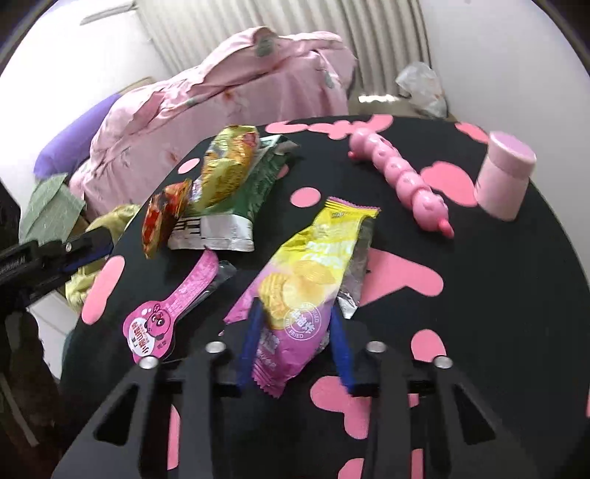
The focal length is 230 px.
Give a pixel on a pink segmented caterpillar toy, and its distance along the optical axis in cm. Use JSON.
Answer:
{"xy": [402, 177], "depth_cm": 15.7}

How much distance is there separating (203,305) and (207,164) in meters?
0.105

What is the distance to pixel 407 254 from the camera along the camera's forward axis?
0.469ft

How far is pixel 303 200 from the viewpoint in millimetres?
199

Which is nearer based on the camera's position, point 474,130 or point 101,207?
point 474,130

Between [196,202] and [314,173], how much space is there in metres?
0.121

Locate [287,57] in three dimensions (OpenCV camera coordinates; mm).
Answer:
(-19, -443, 392)

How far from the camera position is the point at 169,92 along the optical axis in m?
0.516

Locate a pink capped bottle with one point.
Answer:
(505, 177)

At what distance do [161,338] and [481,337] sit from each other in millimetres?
197

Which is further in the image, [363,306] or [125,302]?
[125,302]

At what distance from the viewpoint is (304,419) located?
9.2 cm

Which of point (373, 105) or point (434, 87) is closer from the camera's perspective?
point (434, 87)

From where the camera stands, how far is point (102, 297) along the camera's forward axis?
0.573 feet

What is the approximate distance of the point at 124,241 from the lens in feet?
0.748

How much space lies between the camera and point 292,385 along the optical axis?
0.106 metres

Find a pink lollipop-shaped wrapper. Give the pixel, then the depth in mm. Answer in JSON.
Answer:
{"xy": [173, 313], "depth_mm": 130}

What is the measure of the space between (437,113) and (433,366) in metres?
1.804

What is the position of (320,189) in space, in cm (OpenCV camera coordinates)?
(2.3, -5.4, 20.5)

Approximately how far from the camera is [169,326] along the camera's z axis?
124 millimetres
